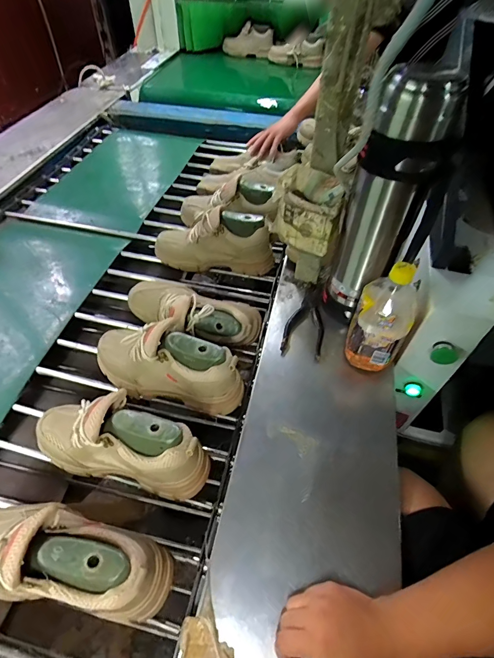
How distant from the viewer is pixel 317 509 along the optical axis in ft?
1.599

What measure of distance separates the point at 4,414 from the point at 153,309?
32.0cm

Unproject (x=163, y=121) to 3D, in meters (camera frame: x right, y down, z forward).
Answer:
(-0.357, -0.889, 1.497)

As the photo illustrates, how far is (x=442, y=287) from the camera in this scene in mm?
598

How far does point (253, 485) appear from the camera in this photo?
1.642 ft

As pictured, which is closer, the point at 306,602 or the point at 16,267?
the point at 306,602

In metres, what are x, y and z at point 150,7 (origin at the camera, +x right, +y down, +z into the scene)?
(-0.571, -1.901, 2.066)

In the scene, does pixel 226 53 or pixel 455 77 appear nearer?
pixel 455 77

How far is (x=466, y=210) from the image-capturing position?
27.07 inches

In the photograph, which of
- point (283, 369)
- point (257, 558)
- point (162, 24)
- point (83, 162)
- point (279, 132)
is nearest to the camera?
point (257, 558)

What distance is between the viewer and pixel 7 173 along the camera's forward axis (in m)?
1.121

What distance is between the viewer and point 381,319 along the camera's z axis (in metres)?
0.522

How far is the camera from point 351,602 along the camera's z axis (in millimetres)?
392

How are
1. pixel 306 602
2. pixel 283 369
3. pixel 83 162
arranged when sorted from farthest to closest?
pixel 83 162 > pixel 283 369 > pixel 306 602

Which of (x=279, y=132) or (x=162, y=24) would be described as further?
(x=162, y=24)

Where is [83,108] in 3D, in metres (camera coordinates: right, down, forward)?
(-0.702, -0.946, 1.501)

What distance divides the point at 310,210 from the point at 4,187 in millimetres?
993

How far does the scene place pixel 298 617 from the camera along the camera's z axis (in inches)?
15.14

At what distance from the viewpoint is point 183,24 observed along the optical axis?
213.7 cm

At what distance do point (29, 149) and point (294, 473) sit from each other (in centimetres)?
137.2

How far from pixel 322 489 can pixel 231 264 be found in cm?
51.9

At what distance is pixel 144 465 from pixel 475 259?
64.4 cm

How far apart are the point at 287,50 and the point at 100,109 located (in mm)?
1250
